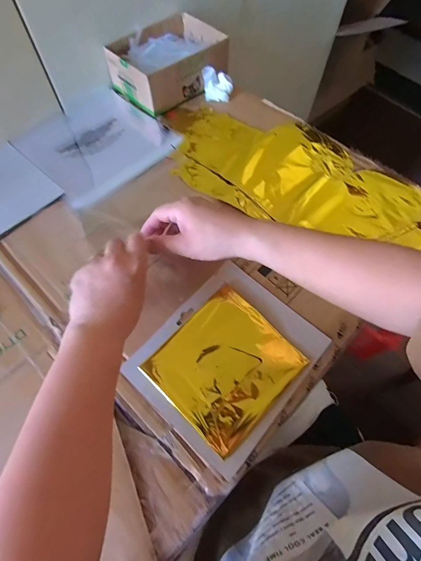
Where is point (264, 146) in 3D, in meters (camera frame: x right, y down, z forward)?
(0.090, -0.223, 0.516)

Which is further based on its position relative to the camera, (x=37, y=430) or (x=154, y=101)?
(x=154, y=101)

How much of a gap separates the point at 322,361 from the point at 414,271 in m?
0.146

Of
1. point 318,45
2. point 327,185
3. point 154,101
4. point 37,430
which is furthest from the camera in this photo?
point 318,45

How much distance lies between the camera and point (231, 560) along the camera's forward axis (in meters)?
0.335

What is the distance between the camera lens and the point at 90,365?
0.261 meters

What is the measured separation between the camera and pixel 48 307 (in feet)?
1.262

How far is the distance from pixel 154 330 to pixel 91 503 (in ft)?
0.622

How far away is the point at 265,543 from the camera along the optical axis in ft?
0.980

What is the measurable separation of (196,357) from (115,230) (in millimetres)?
211

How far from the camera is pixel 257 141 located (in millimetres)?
523

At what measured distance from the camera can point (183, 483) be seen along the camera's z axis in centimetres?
31.3

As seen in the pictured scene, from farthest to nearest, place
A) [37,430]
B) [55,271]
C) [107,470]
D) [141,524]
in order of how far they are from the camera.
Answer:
[55,271], [141,524], [107,470], [37,430]

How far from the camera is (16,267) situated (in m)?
0.413

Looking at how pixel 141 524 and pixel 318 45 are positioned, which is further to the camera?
pixel 318 45

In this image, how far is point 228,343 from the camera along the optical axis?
36.1 centimetres

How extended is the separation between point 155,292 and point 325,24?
45.66 inches

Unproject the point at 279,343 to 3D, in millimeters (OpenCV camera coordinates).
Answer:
(81, 74, 365)

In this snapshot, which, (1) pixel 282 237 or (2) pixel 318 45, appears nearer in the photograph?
(1) pixel 282 237

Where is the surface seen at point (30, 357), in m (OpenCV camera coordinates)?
(-0.207, 0.089, 0.357)

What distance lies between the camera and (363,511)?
0.959 feet

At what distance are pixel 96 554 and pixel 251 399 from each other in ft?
0.626

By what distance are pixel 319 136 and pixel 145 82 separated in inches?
11.87
